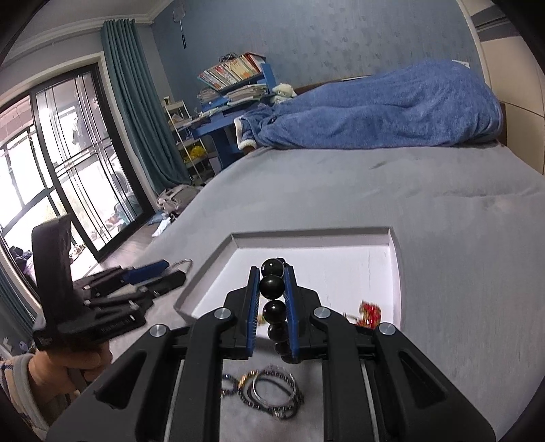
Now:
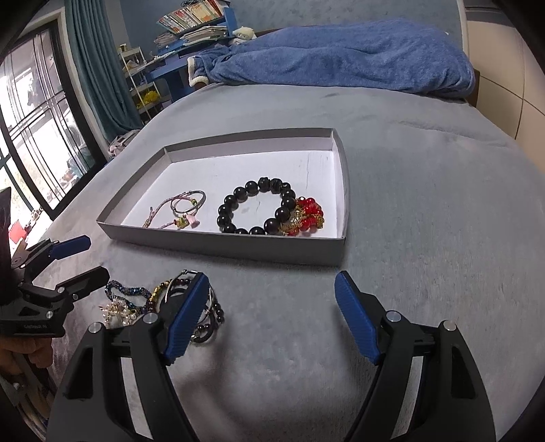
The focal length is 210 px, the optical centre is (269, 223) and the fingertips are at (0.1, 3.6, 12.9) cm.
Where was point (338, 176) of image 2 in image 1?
[395, 277]
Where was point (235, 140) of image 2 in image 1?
[300, 235]
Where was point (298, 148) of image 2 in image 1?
[360, 243]
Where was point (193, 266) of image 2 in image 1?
[275, 360]
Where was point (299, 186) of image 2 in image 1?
[362, 286]
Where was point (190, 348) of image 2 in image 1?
[275, 422]
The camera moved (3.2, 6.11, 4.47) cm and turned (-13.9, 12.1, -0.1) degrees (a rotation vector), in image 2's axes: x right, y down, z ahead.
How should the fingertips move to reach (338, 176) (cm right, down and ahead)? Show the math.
Same point in image 1: (395, 277)
Lens distortion: too large to triangulate
Estimated depth ≈ 22.0 cm
Right of the camera ≈ 7.6 cm
Down from the camera ≈ -5.2 cm
From the fingertips = (right, down, depth) - fingertips = (7.6, -5.2, 22.0) - (0.1, 3.6, 12.9) = (7.5, -8.8, 9.1) cm
Between the fingers? no
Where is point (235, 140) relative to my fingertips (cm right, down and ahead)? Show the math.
Same point in image 1: (300, 235)
Lens distortion: too large to triangulate
Estimated depth ≈ 29.7 cm
Right of the camera ≈ -5.2 cm
Down from the camera ≈ -12.6 cm
From the fingertips = (right, down, depth) - fingertips = (-5.2, -12.6, 29.7) - (0.1, 3.6, 12.9) = (-5.3, -16.2, 16.8) cm
Between the fingers? no
